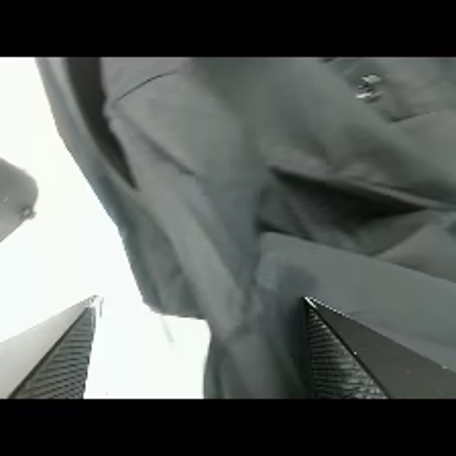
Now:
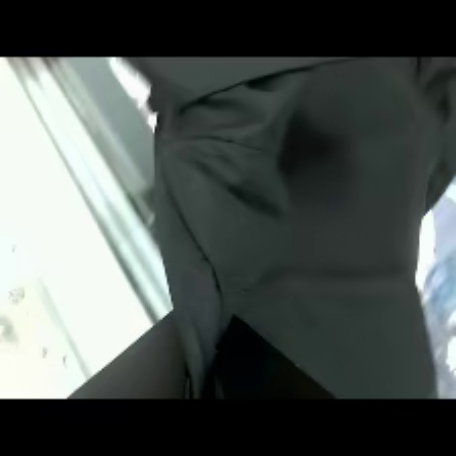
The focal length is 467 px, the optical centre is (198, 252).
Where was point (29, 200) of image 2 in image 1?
[78, 261]
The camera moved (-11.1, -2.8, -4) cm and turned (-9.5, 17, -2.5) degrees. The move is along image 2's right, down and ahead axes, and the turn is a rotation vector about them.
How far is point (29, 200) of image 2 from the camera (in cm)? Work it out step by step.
In image 1: (78, 261)
Lens distortion: small
Corrected for the turn = (78, 261) rotated by (9.5, -17, 2.5) degrees = (-89, 169)
Shift in x = -89 − 29 = -118 px
Pixels from centre = -89 − 198 = -287 px
Depth = (focal length × move right − pixels from centre × move ahead) / shift = (467 × (-11.1) − (-287) × (-4)) / (-118) = (-5183.7 − 1148) / (-118) = -6331.7 / (-118) = 53.7 cm
